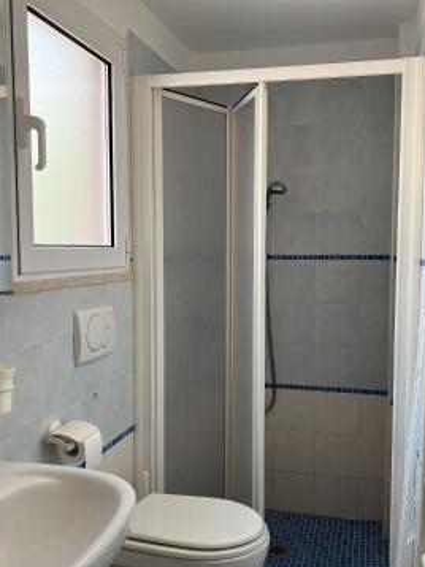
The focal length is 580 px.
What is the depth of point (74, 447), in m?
1.755
